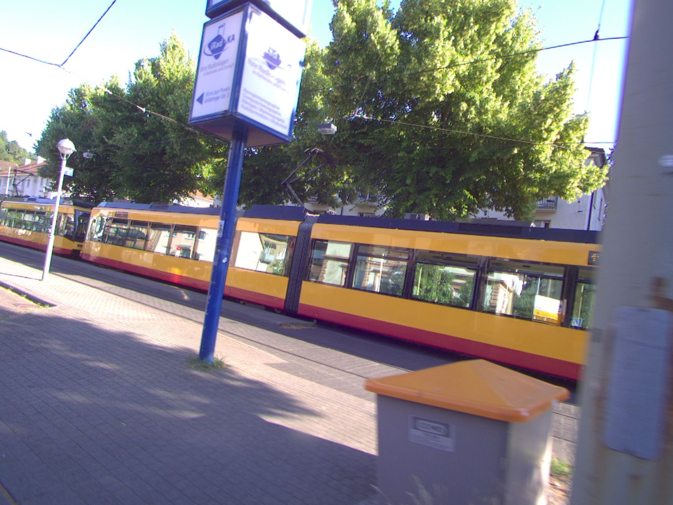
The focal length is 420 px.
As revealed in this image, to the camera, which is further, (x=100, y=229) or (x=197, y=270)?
(x=100, y=229)

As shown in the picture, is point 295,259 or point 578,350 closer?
point 578,350

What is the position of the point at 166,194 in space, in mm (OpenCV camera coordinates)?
(-11543, -3805, 28338)

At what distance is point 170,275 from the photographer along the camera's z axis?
16.6 metres

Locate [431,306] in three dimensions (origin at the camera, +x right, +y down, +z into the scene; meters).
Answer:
(2.35, 1.28, 10.20)

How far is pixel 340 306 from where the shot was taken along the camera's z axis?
38.1 ft

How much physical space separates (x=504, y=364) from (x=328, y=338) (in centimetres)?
414

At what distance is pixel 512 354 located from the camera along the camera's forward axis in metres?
9.02

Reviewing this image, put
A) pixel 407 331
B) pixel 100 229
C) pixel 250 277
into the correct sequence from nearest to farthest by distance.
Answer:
pixel 407 331 → pixel 250 277 → pixel 100 229

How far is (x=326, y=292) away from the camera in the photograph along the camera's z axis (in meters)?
12.0

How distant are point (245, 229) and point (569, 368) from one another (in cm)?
1035

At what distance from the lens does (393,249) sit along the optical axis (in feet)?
35.9

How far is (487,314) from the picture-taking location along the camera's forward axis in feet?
30.9

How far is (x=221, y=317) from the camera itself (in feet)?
18.4

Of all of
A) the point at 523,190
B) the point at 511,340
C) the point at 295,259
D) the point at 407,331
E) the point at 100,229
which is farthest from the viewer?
the point at 100,229

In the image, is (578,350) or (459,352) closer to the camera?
(578,350)

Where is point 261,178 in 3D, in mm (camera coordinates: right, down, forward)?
(-3869, -3689, 21634)

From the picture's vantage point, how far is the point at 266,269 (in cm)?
1675

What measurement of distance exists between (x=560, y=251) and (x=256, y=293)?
884 cm

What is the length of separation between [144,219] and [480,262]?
14320 mm

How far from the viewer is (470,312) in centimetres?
968

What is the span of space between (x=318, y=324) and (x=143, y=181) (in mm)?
20740

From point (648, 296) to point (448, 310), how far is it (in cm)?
877
